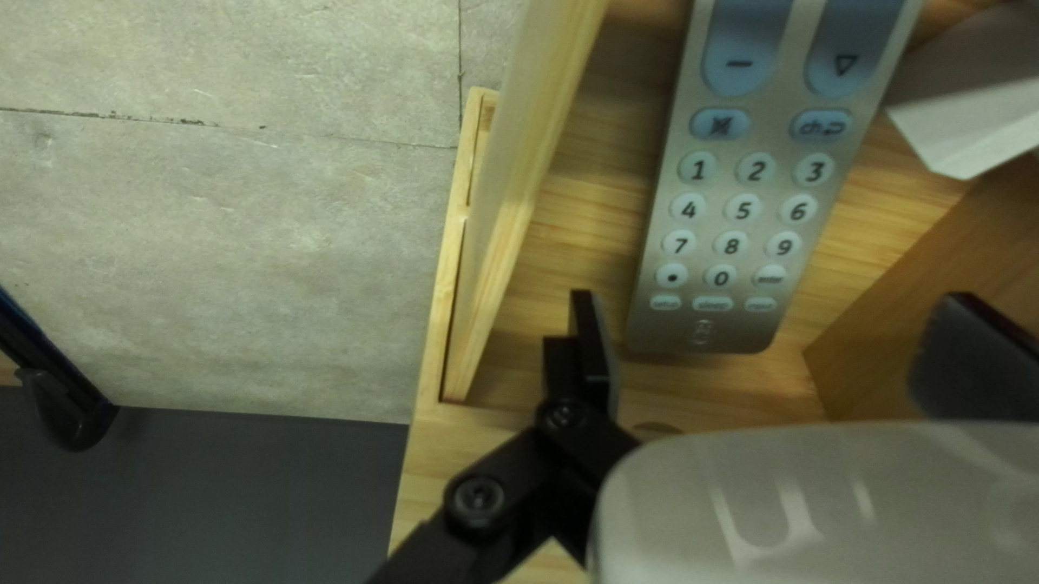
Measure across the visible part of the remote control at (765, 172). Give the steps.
Actual span: about 4.7 cm
Edges: (664, 152), (838, 188)
Apparent span = sqrt((838 - 664)^2 + (188 - 152)^2) = 178 px
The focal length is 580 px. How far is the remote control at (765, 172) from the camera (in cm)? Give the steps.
Distance = focal length * actual span / apparent span = 580 * 4.7 / 178 = 15.3 cm
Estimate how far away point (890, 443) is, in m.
0.079
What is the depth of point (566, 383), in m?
0.122
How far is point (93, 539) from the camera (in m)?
0.472
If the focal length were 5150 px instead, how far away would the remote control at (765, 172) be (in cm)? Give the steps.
Distance = focal length * actual span / apparent span = 5150 * 4.7 / 178 = 136.0 cm
